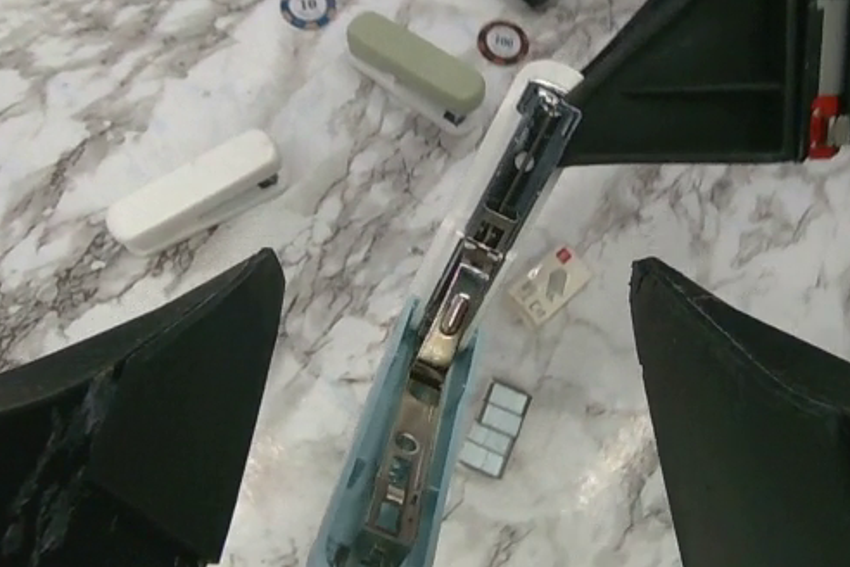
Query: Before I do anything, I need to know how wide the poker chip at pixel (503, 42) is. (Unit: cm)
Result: My estimate is 3.9 cm.
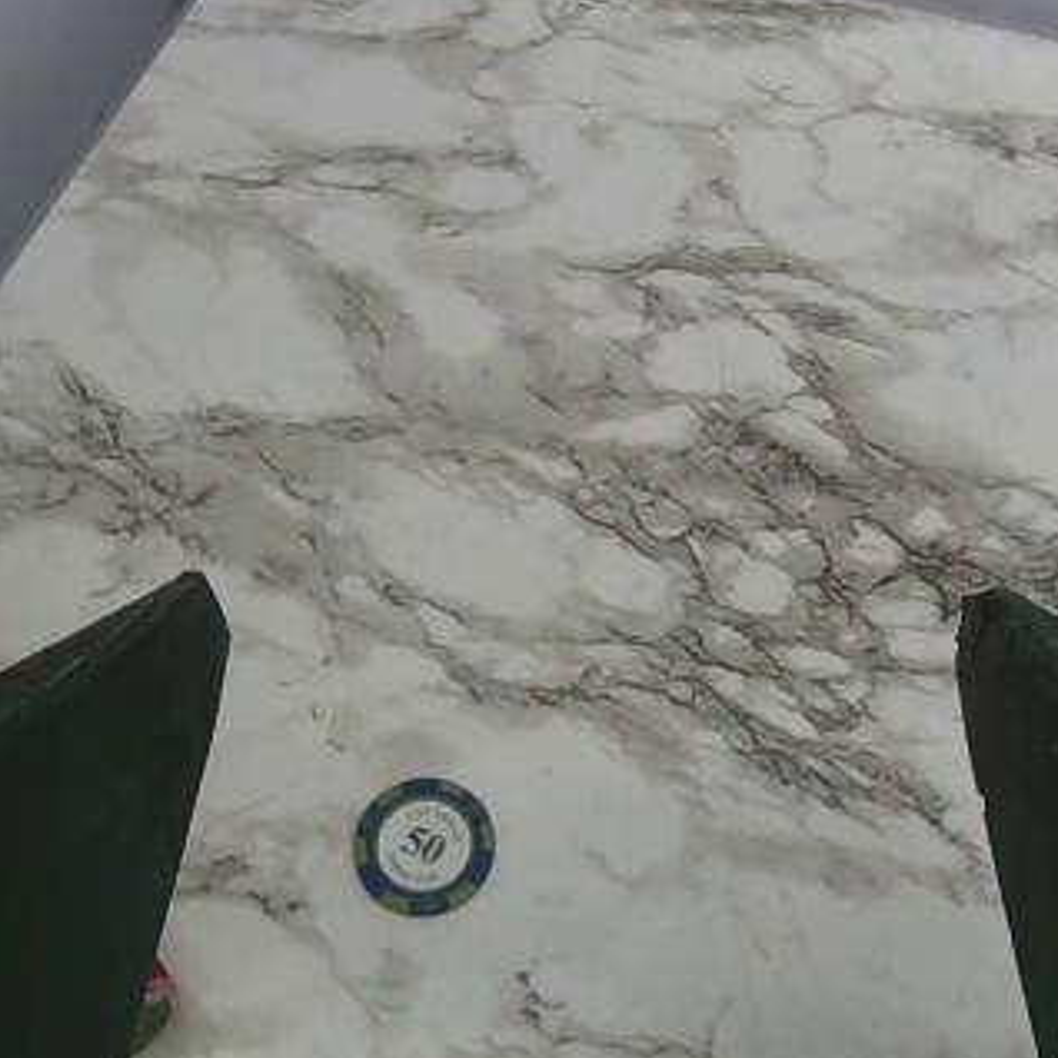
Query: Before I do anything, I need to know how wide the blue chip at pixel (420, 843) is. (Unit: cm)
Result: My estimate is 3.9 cm.
